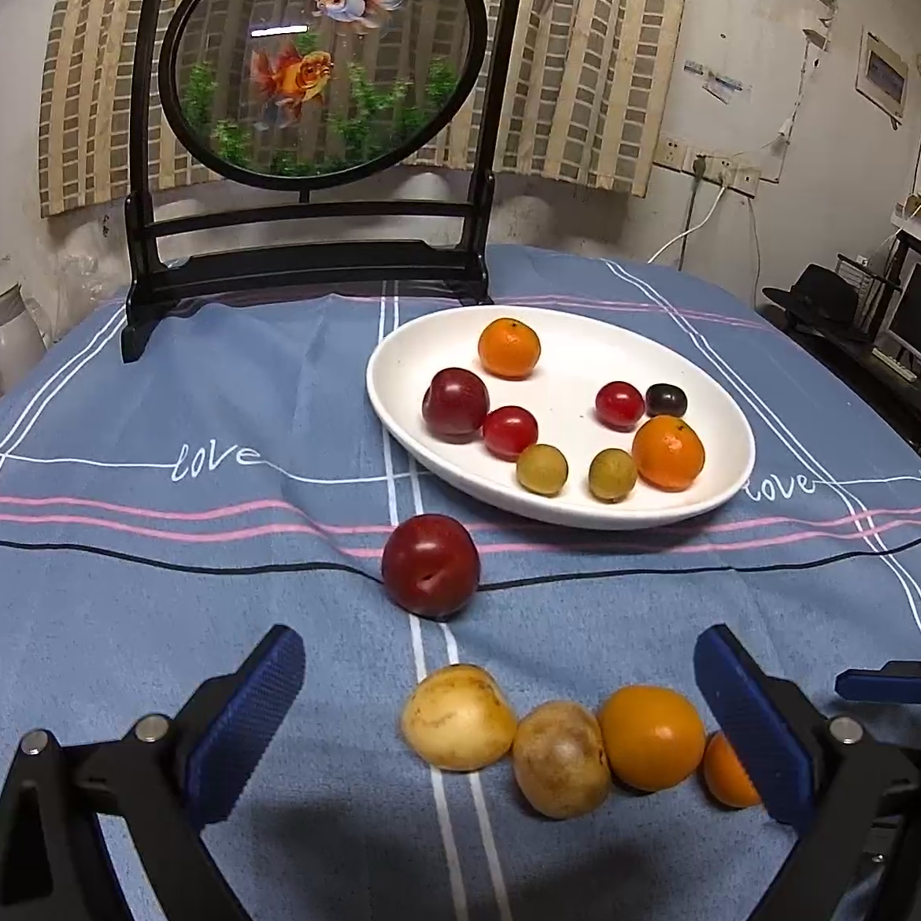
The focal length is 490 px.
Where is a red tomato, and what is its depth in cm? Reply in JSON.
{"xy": [508, 431], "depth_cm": 26.3}
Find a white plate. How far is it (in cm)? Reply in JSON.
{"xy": [586, 353], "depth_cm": 38.7}
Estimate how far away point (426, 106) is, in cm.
33.6
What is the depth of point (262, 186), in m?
0.344
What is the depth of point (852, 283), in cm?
110.2
